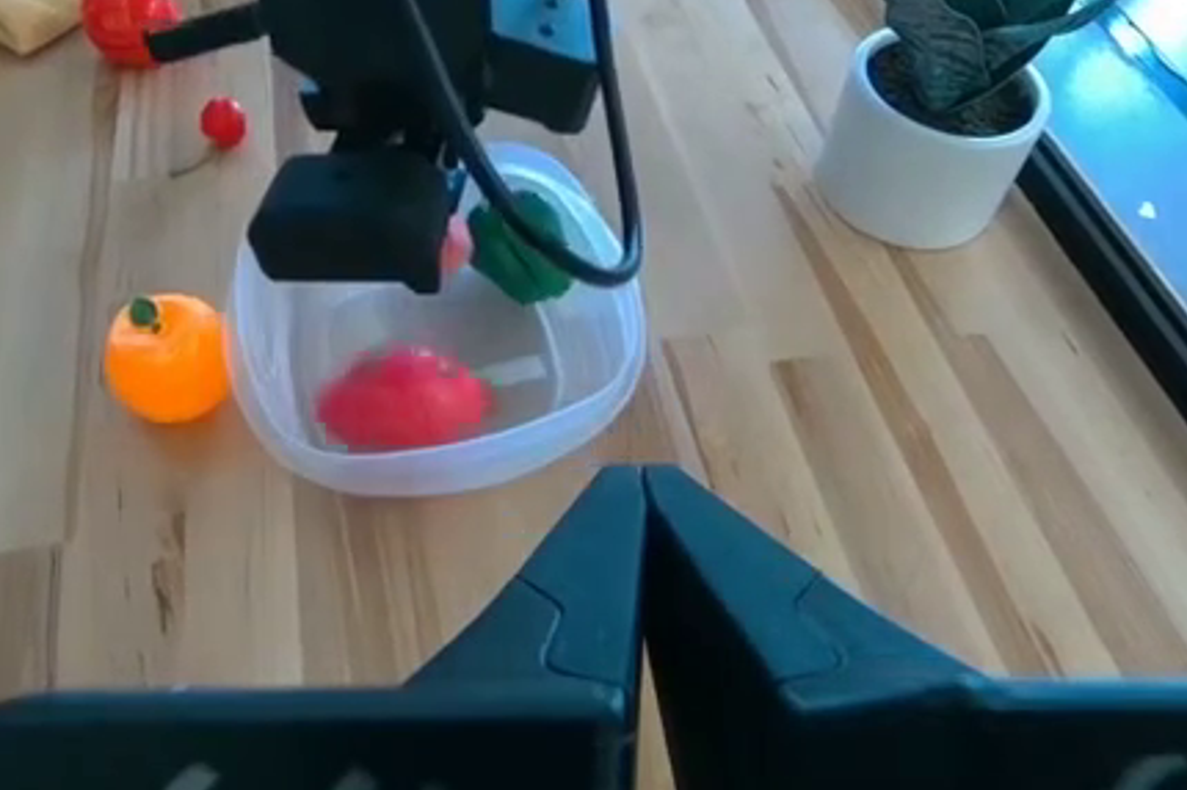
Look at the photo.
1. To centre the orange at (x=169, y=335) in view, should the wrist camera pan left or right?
Left
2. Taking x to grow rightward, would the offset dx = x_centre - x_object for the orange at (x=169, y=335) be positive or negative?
Positive
